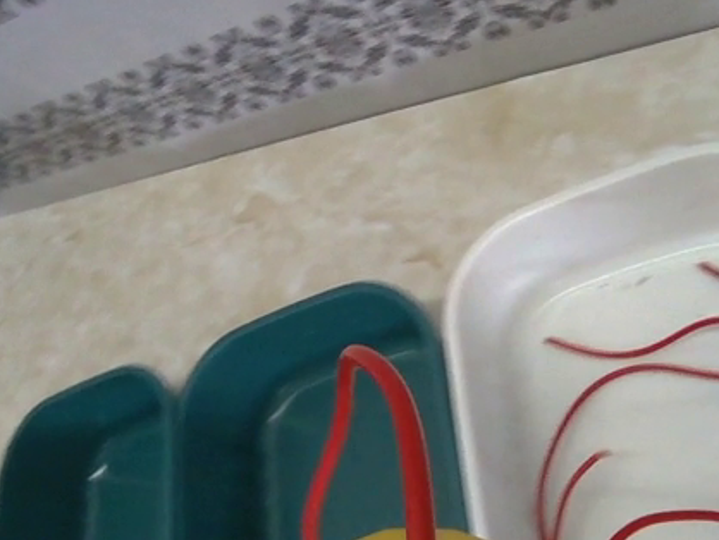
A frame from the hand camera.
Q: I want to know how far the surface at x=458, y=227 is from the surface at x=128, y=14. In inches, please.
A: 9.2 inches
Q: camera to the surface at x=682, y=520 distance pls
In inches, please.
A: 10.9 inches
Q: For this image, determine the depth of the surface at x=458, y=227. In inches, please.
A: 15.8 inches
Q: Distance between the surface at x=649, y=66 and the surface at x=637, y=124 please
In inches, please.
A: 1.5 inches
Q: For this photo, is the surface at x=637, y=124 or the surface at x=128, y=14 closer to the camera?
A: The surface at x=637, y=124
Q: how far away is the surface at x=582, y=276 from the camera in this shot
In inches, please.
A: 13.2 inches
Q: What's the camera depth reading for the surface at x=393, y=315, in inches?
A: 13.8 inches
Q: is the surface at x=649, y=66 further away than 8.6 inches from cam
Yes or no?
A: Yes
